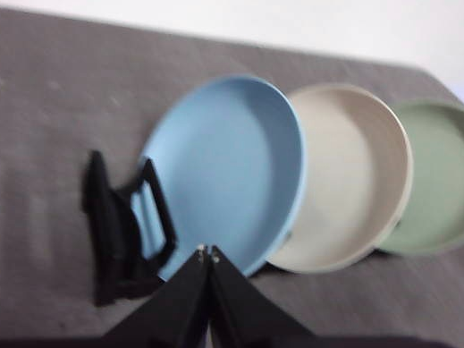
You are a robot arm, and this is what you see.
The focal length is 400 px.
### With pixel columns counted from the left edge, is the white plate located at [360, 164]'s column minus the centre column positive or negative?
positive

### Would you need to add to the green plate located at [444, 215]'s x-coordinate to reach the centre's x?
no

